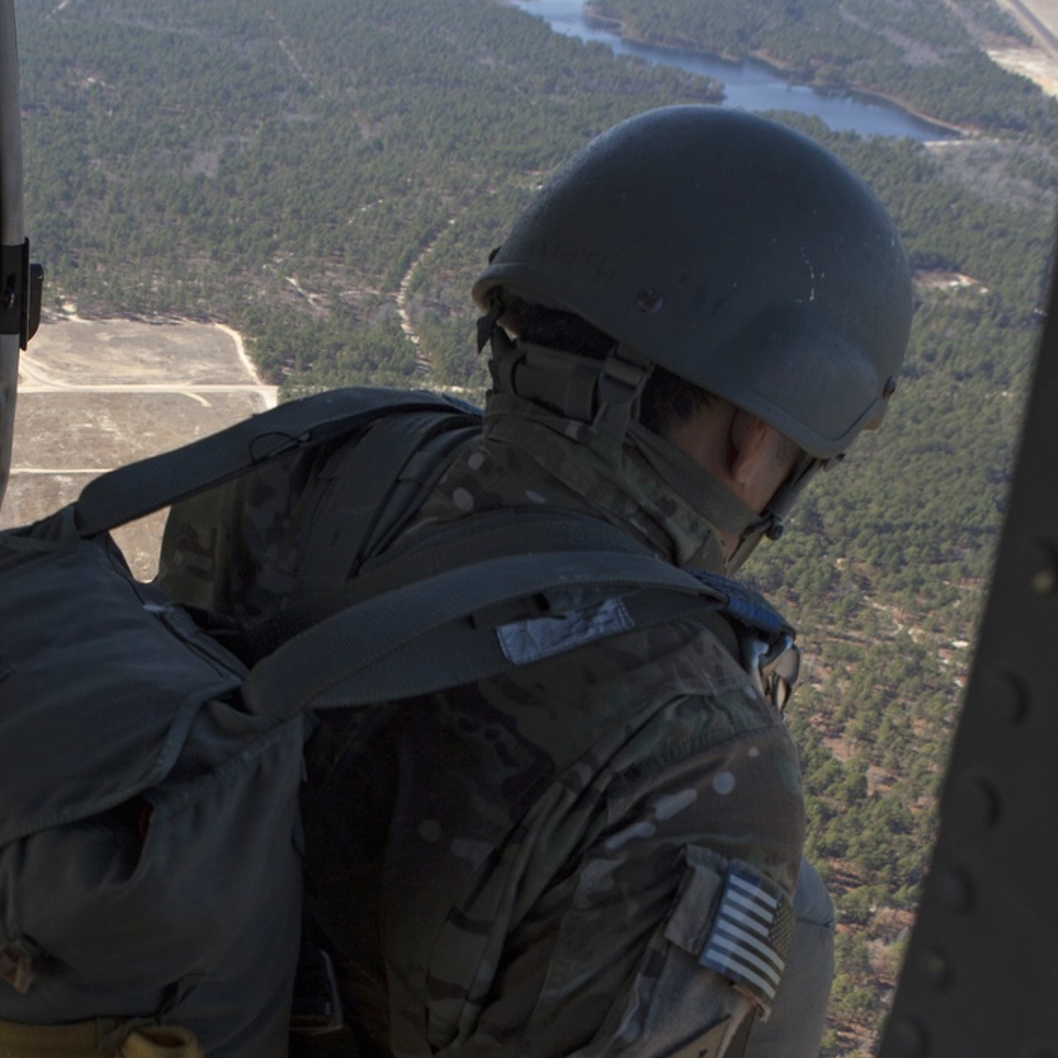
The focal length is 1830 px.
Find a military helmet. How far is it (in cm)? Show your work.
Pixel: (727, 267)
Opposite edges: (546, 190), (903, 348)
Apparent size = √((903 − 546)² + (348 − 190)²) = 390 px
Physical size ≈ 27.9 cm
Distance from the camera = focal length × physical size / apparent size = 1830 × 27.9 / 390 = 130.9 cm
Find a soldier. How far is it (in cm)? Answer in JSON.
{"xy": [555, 923], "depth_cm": 112.8}
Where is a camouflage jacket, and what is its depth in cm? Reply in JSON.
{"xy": [478, 1028], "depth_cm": 115.0}
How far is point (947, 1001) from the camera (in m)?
0.641
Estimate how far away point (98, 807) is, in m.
0.988
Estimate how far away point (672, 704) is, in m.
1.128
